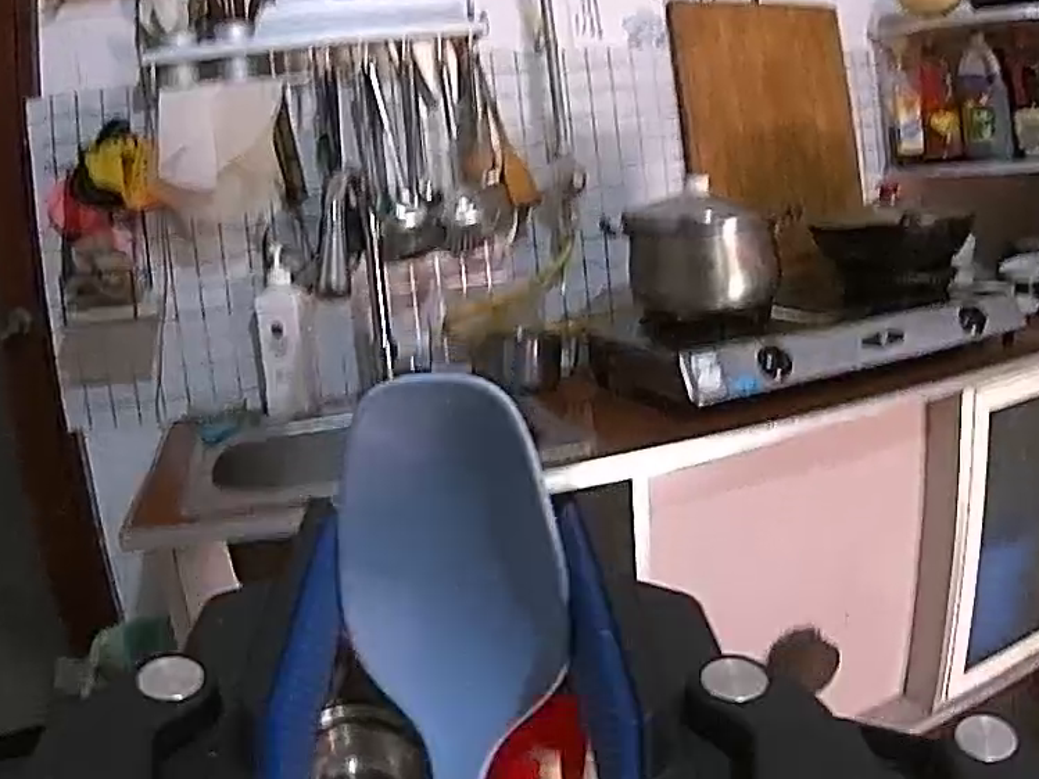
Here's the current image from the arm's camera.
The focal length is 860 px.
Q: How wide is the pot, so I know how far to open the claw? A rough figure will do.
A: 22 cm.
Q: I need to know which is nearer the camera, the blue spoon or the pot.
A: The blue spoon.
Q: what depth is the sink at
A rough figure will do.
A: 112 cm.
